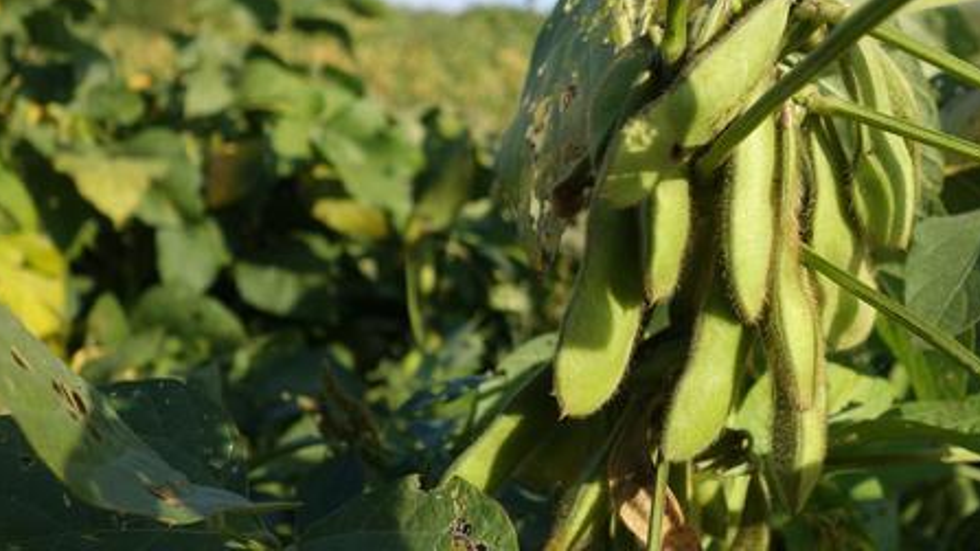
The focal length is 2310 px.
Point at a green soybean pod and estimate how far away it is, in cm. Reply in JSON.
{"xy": [836, 242], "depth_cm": 47.4}
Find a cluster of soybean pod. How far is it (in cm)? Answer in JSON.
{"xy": [733, 244], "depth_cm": 44.0}
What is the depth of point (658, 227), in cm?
43.9
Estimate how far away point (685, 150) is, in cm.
44.0
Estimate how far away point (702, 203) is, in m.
0.459
